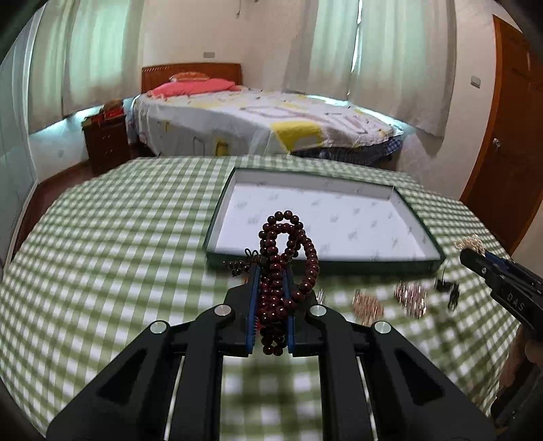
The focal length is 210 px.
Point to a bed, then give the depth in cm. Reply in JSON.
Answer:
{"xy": [257, 125], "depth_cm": 56.2}

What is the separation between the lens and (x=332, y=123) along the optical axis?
2.693 feet

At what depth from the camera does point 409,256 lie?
0.891 ft

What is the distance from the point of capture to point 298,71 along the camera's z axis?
5.693ft

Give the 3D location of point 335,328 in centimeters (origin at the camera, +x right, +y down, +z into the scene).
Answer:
(2.2, 3.8, 6.3)

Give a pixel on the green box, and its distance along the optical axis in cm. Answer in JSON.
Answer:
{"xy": [325, 263], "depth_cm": 21.6}

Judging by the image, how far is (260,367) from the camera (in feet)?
0.485

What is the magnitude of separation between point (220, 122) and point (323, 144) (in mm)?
370

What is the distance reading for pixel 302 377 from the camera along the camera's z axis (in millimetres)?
142

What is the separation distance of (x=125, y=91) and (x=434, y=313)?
2.564m

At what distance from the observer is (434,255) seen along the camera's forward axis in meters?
0.251

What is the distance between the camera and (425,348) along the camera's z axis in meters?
0.153

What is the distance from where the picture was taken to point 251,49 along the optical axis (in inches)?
82.06

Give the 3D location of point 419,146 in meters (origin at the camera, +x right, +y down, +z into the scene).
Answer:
(1.222, -0.601, 1.333)

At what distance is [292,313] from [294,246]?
53 mm

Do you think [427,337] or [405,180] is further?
[405,180]

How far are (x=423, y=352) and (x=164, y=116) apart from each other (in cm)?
142.7

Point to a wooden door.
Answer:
[509, 135]

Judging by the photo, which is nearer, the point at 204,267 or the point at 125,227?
the point at 204,267

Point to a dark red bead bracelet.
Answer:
[283,257]

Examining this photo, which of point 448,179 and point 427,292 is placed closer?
point 427,292

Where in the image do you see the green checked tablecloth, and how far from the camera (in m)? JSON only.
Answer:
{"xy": [101, 271], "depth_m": 0.196}
